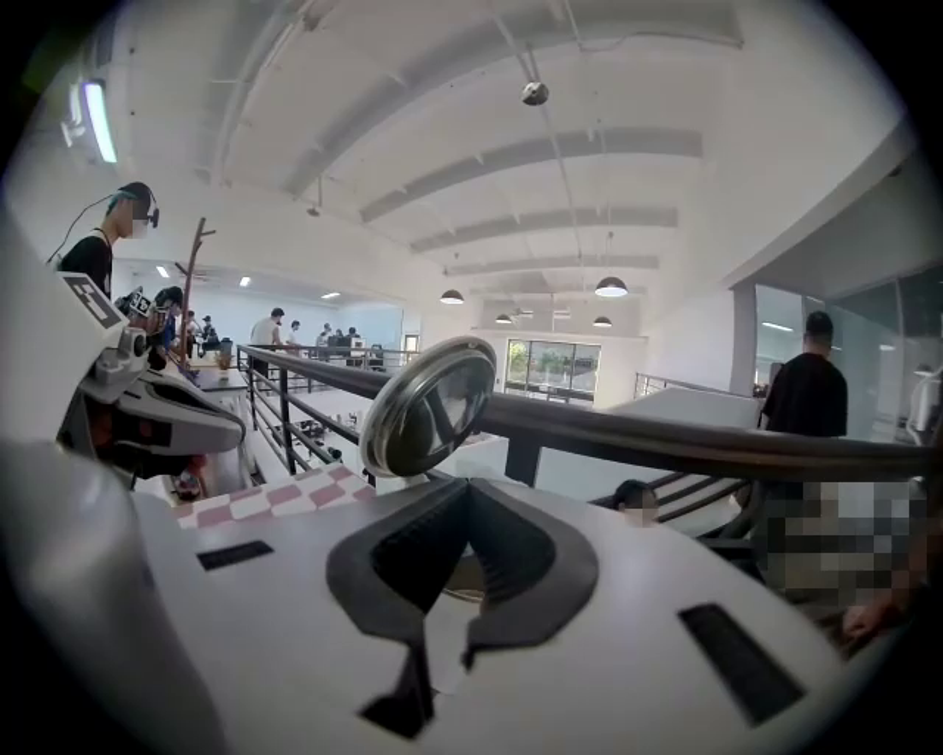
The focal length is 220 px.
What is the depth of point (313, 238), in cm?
350.4
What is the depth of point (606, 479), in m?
1.575
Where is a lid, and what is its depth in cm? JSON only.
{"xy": [428, 404], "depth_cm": 13.9}
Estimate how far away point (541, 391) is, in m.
5.982
